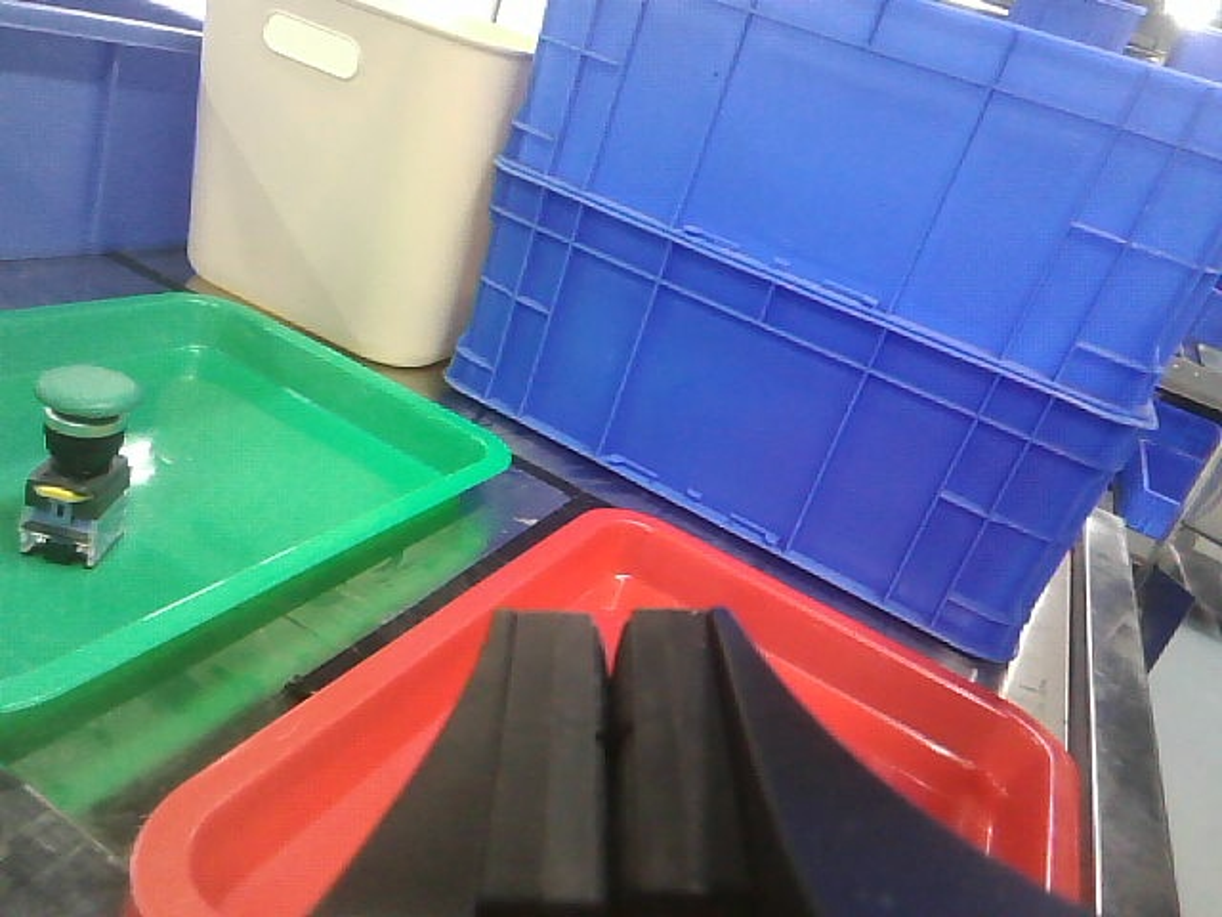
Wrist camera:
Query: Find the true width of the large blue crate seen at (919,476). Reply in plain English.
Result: Around 16.3 cm, I'd say.
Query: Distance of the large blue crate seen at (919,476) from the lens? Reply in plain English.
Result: Its depth is about 54.3 cm.
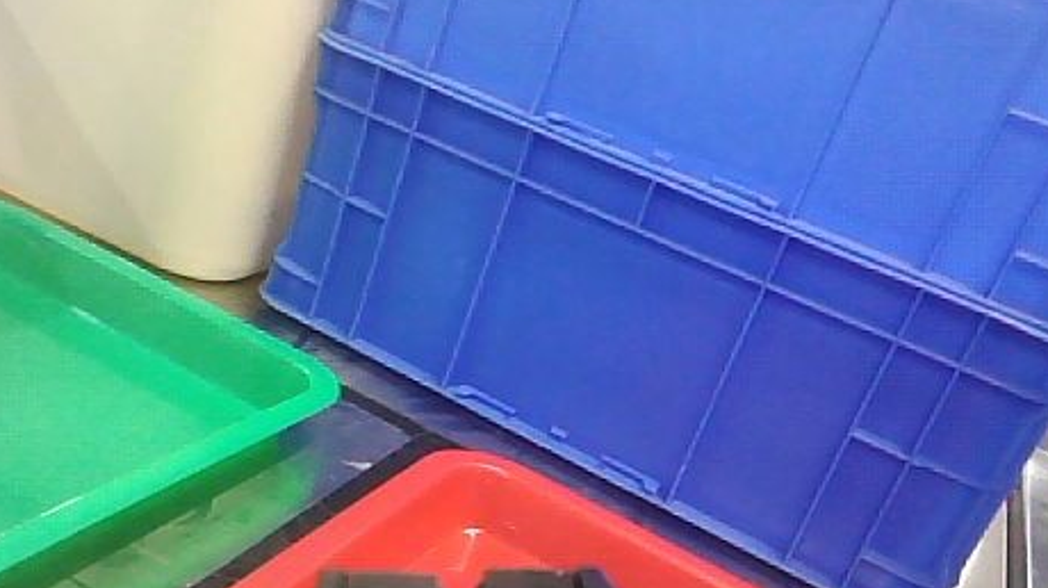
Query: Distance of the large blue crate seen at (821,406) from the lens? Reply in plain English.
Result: Its depth is about 54.4 cm.
